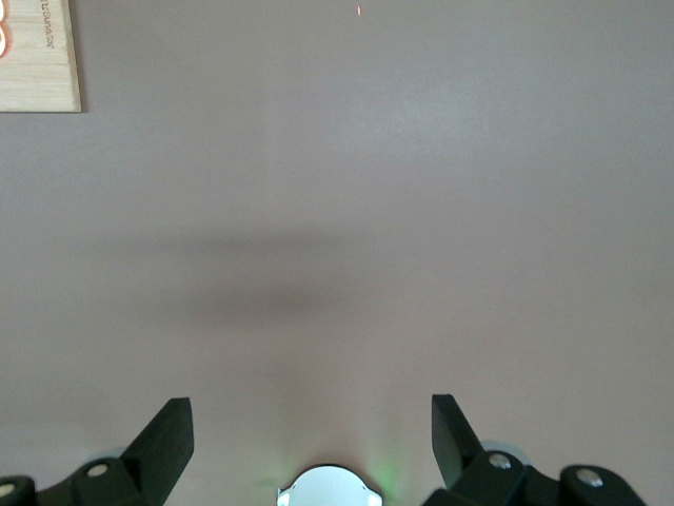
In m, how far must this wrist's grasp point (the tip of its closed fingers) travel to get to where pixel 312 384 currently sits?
0.558

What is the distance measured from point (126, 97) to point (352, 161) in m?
0.352

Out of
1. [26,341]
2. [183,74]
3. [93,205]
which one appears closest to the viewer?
[183,74]

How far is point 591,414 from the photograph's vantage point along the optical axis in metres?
0.687

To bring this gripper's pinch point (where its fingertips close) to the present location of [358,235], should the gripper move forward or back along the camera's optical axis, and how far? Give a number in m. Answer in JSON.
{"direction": "forward", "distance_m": 0.474}

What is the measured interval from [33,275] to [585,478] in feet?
2.672

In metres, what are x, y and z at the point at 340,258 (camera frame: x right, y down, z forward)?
(0.002, 0.007, 0.647)

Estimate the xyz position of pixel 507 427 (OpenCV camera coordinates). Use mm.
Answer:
(289, 298, 699)

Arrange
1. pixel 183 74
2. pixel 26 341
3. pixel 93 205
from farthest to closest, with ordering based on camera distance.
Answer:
pixel 26 341
pixel 93 205
pixel 183 74

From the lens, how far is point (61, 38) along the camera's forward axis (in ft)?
1.905

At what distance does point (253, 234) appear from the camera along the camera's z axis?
2.114 feet

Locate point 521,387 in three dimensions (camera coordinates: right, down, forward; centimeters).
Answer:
(30.6, 22.3, 68.1)

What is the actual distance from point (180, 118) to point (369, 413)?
56.9 cm

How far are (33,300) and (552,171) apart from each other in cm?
86.6

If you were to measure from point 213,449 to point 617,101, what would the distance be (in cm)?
86.5

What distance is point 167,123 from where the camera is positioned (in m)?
0.613

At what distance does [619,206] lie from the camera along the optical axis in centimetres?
61.0

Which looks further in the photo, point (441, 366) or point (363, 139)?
point (441, 366)

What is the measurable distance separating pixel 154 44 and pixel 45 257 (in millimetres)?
386

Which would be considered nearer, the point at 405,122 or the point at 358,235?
the point at 405,122

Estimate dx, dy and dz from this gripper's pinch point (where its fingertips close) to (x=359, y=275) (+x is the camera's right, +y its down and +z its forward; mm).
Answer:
(43, -26, 488)

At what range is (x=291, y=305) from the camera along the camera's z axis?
2.191ft

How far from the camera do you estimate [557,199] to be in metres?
0.612

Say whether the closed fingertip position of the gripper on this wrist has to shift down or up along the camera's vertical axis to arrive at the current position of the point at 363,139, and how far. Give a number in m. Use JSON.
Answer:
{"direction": "up", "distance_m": 0.231}

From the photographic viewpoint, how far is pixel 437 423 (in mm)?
142

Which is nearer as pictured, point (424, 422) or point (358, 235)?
point (358, 235)

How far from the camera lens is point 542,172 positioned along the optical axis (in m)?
0.605
